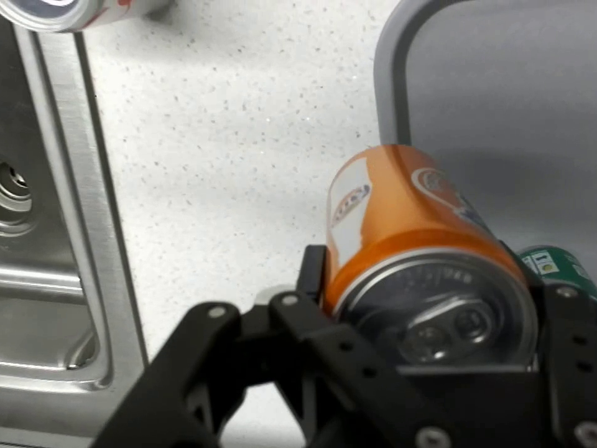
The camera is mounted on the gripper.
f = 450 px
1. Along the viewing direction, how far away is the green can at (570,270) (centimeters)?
30.0
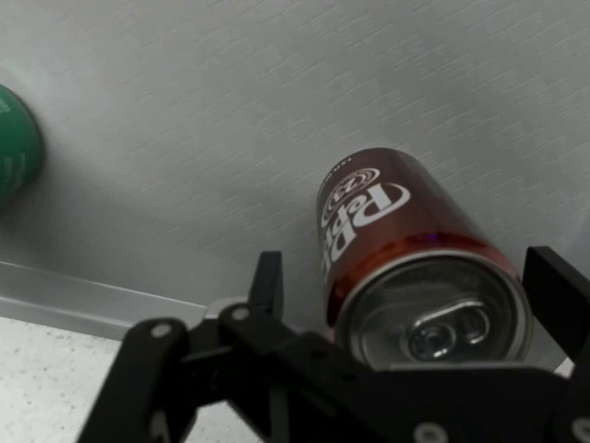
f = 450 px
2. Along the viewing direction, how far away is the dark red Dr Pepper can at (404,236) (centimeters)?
12.4
